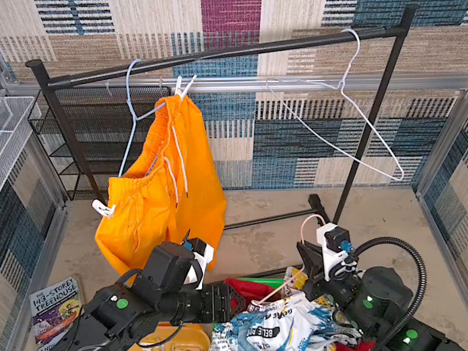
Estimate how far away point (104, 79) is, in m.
0.603
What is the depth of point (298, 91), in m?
1.010
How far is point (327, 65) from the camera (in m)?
0.947
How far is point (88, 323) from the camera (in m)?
0.492
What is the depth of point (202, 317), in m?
0.636
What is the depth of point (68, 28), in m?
0.856
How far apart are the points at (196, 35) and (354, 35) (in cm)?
39.4
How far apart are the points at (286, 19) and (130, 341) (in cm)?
76.3
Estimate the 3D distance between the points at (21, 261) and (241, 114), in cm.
73.9
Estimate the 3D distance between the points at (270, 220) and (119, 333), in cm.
73.5
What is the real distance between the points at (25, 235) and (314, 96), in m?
0.894
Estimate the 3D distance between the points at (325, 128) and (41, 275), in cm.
92.8
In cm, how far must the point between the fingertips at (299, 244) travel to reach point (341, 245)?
14.4
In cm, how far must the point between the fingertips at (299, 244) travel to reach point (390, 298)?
22.7
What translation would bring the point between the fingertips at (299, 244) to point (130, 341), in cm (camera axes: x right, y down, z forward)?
-27.3, 12.7, -20.0
